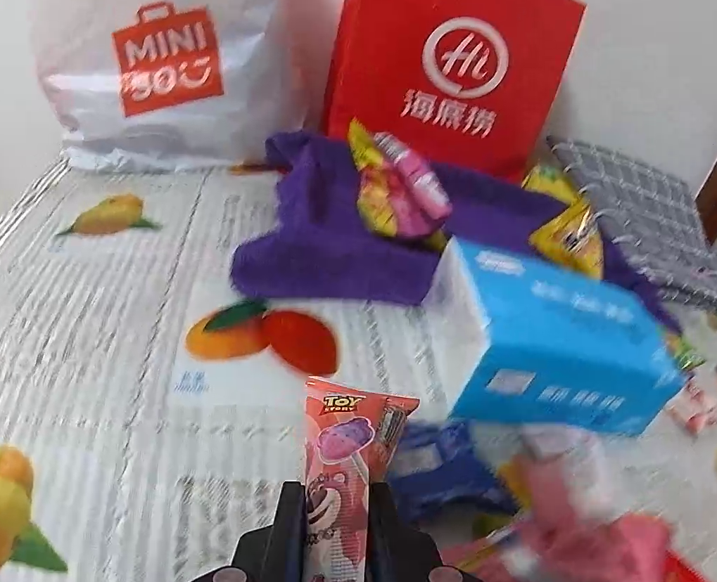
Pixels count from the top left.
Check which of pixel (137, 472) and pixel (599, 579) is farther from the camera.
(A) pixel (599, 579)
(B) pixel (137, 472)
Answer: (B)
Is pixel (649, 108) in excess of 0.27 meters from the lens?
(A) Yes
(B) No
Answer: (A)
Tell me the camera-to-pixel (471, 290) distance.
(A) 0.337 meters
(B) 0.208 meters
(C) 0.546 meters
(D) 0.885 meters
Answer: (B)
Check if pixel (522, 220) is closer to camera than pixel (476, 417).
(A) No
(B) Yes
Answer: (A)
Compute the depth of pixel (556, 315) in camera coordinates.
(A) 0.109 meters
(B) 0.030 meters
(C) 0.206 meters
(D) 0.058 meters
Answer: (C)
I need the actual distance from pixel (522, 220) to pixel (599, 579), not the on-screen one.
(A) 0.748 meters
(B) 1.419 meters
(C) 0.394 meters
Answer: (C)
